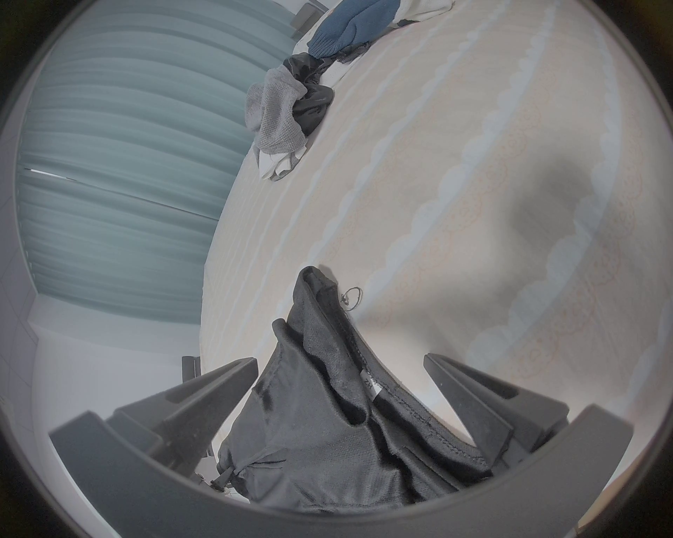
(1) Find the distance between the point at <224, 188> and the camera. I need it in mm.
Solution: about 1214 millimeters
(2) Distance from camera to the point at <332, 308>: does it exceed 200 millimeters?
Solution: no
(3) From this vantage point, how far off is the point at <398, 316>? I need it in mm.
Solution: about 110 millimeters
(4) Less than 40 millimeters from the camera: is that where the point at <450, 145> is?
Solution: no
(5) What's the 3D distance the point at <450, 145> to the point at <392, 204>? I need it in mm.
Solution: about 60 millimeters
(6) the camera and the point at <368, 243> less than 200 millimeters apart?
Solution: yes
